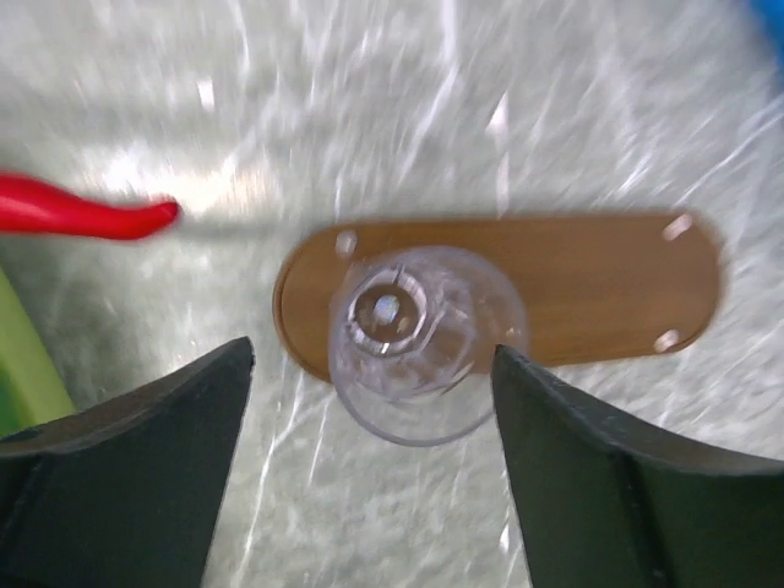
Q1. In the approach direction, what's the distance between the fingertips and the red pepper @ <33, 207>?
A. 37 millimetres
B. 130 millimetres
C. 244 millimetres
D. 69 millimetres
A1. A

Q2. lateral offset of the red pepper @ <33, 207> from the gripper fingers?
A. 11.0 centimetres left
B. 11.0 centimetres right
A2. A

